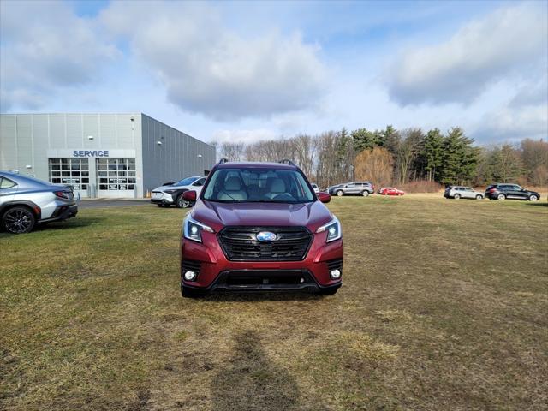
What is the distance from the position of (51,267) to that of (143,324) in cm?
303

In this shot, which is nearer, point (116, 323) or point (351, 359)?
point (351, 359)

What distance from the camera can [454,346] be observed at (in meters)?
3.22

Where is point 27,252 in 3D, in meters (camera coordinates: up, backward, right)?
(-0.86, -6.82, -4.52)

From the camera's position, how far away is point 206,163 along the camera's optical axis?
6419cm

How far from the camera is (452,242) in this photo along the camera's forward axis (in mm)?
8703

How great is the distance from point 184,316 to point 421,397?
93.0 inches

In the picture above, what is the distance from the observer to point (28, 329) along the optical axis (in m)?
3.48

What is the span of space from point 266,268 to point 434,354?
1.64 meters

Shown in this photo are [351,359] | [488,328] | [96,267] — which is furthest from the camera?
[96,267]

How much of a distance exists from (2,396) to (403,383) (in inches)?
107

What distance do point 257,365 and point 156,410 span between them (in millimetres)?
830

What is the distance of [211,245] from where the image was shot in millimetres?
3756

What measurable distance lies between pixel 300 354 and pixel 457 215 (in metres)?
15.4

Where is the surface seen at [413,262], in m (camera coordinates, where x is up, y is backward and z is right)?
(-1.01, -6.57, 2.46)

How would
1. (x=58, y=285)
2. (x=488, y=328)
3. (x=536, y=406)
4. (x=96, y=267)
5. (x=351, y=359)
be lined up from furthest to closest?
(x=96, y=267), (x=58, y=285), (x=488, y=328), (x=351, y=359), (x=536, y=406)

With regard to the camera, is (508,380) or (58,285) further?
(58,285)

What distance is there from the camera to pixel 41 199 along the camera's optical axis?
29.4 feet

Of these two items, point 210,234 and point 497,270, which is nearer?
point 210,234

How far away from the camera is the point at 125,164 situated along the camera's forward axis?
3603 centimetres

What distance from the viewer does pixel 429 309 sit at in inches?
163

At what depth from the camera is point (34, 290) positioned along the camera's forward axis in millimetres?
4594

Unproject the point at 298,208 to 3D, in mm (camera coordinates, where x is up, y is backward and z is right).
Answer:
(-36, -4430, 291)
